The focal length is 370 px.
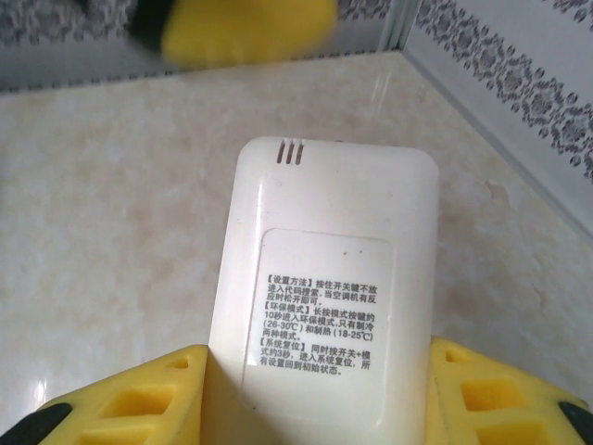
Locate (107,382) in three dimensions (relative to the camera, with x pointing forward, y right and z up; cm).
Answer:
(7.0, -3.7, -3.0)

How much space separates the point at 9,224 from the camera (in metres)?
0.388

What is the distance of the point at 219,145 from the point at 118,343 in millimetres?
280

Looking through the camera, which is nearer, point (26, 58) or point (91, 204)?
point (91, 204)

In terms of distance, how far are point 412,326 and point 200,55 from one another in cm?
11.7

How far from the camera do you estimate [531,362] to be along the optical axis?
0.356m

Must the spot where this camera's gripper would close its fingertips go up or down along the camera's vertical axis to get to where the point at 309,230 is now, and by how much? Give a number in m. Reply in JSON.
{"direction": "up", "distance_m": 0.034}

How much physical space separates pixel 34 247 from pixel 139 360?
17.3 cm

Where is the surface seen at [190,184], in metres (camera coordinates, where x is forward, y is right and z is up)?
(0.449, -0.131, 0.052)

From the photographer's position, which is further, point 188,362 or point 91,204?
point 91,204

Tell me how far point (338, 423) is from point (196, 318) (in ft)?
0.975

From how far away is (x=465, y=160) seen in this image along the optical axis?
0.529m

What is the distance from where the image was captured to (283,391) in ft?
0.255

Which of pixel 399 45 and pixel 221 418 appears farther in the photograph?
pixel 399 45

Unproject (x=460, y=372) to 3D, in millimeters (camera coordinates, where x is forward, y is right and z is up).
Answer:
(74, 33, -30)

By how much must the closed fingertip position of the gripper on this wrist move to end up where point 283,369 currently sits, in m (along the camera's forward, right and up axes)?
(-0.015, -0.004, 0.004)

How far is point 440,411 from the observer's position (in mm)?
63

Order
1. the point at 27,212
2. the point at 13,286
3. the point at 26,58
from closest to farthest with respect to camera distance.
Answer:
the point at 13,286 < the point at 27,212 < the point at 26,58

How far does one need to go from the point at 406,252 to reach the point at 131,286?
342 millimetres

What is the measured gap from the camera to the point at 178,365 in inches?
3.12

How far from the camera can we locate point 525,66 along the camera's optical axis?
52.1 cm

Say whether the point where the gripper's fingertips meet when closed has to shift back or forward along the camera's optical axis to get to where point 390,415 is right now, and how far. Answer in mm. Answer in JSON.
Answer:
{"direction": "back", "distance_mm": 34}

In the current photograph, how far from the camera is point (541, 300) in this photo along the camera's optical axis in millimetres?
399

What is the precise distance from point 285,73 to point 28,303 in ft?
1.617

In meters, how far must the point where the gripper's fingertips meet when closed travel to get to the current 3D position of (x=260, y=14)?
0.117

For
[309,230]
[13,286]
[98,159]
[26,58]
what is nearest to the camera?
[309,230]

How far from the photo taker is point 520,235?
453 mm
